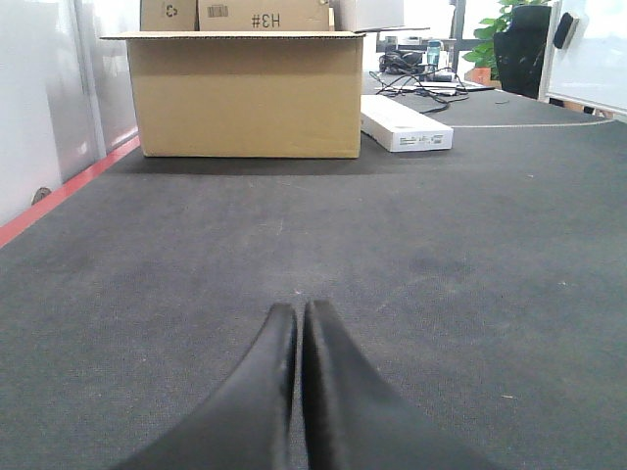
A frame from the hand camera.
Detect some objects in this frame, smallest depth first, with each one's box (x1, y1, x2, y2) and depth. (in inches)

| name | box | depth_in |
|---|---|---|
| large brown cardboard box | [108, 31, 362, 158] | 37.6 |
| white box | [361, 95, 454, 152] | 42.3 |
| whiteboard | [541, 0, 627, 114] | 59.9 |
| black cable | [369, 68, 469, 114] | 82.7 |

